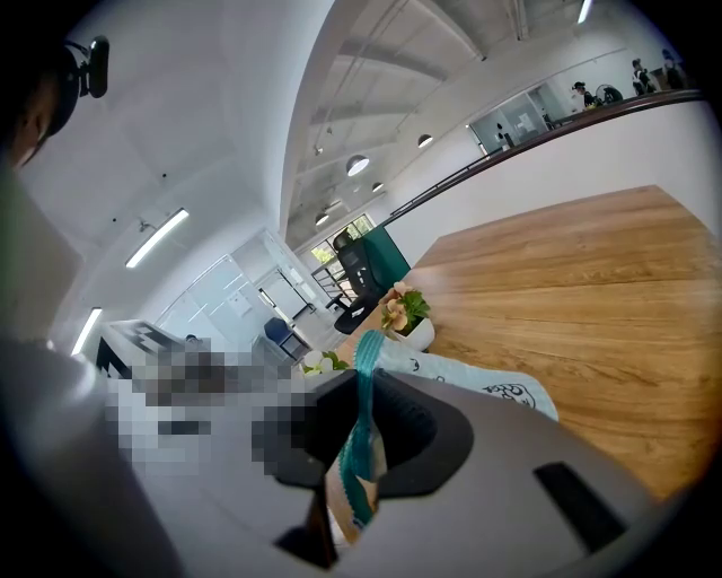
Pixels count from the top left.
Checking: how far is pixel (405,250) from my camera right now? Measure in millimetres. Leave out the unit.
1152
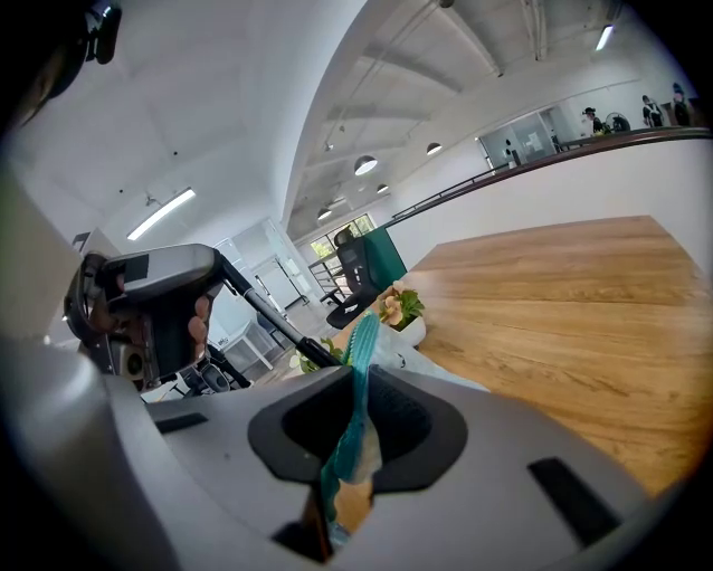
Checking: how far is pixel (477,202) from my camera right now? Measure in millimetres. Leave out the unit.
601
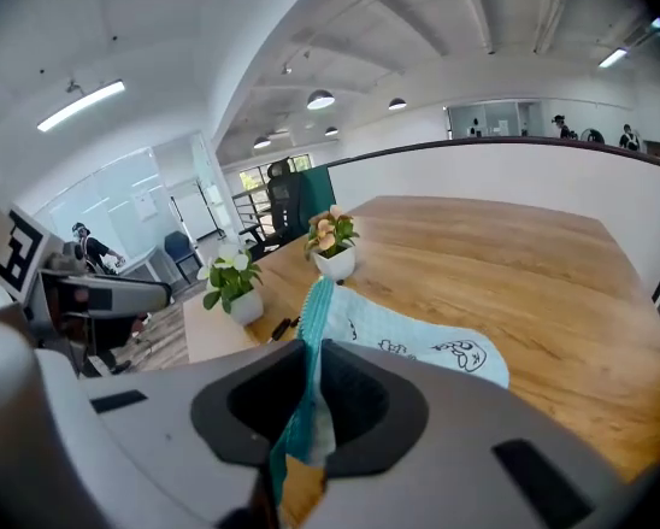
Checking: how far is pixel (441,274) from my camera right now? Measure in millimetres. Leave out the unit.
334
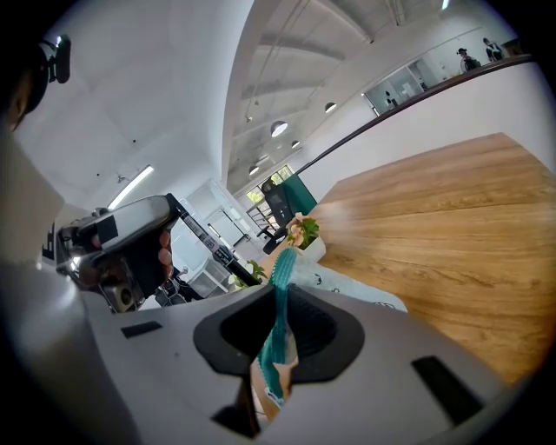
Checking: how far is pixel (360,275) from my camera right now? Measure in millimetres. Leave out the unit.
248
